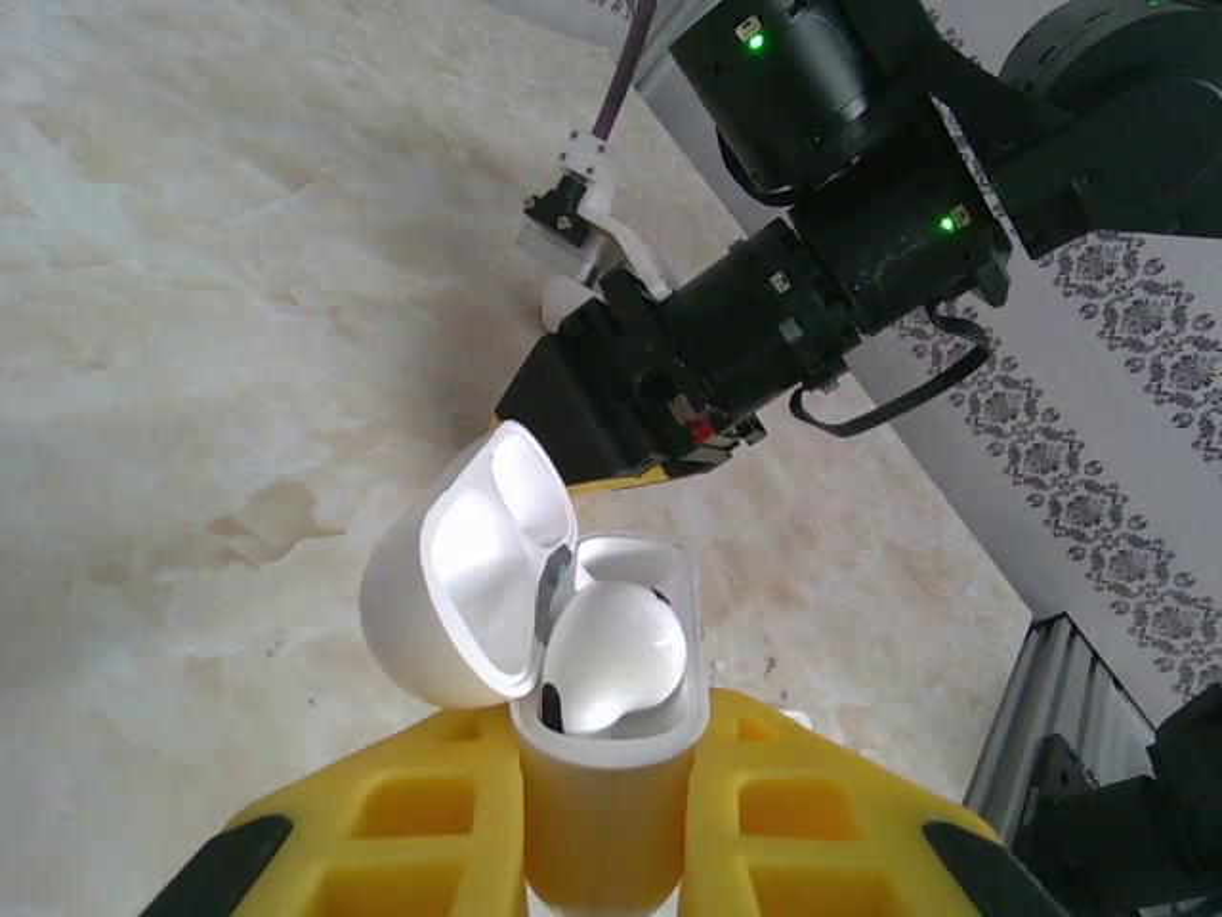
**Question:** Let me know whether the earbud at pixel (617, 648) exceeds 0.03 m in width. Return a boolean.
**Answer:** false

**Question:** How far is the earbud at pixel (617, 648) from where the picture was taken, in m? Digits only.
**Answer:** 0.079

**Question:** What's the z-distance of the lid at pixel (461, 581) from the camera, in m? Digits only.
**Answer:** 0.081

